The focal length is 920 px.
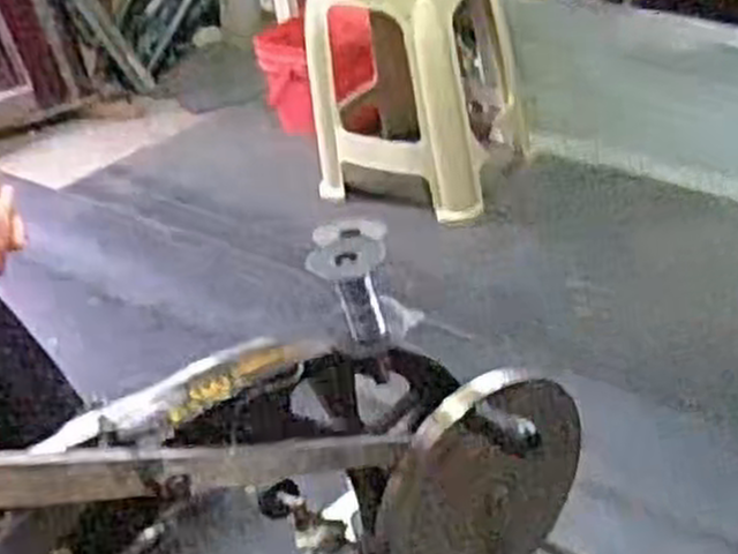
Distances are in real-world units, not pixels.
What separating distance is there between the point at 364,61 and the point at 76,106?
61.0 cm

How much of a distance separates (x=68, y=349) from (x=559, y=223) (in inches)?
36.37

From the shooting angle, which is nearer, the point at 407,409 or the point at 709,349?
the point at 407,409

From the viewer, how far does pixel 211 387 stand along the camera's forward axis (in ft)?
1.585

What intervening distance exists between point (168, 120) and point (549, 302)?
93.9 centimetres

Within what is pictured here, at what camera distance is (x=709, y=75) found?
158.5 cm

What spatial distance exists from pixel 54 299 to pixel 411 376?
1.036 meters

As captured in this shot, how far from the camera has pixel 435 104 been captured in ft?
5.125

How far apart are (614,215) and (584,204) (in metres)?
0.065

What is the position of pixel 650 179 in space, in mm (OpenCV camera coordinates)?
(547, -198, 1763)

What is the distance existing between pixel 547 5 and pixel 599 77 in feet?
0.511

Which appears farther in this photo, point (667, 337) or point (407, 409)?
point (667, 337)

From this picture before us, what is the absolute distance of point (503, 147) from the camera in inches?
69.23

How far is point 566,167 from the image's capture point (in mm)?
1845

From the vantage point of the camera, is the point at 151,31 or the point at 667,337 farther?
the point at 151,31

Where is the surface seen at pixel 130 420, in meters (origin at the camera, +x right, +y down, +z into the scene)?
(-0.104, 0.069, 0.476)

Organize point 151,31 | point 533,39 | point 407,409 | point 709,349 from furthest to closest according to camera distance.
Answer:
1. point 151,31
2. point 533,39
3. point 709,349
4. point 407,409

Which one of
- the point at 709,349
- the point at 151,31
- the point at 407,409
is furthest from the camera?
the point at 151,31

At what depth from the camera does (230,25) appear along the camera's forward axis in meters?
2.198

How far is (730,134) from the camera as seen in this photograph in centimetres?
160.5

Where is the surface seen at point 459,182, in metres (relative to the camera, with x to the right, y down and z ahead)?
(0.162, -0.160, 1.622)

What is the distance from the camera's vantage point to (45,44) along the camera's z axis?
204.2 centimetres

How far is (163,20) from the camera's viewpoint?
2.145 m
